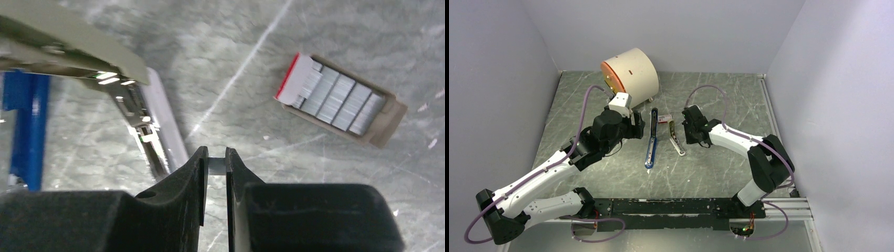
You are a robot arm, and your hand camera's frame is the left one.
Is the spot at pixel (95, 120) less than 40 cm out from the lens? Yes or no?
Yes
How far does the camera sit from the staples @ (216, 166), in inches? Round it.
6 in
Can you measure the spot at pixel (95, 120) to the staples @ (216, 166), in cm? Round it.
12 cm
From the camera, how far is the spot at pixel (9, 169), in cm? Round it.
19 cm
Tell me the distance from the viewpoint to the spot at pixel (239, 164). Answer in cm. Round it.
11 cm
